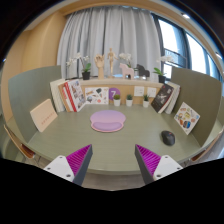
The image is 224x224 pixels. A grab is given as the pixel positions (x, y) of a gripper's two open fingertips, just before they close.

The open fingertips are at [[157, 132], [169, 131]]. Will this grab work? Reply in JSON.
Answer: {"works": false, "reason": "slips"}

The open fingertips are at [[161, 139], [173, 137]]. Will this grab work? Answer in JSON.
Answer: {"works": true}

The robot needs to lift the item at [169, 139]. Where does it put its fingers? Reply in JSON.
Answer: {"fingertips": [[163, 143], [175, 140]]}

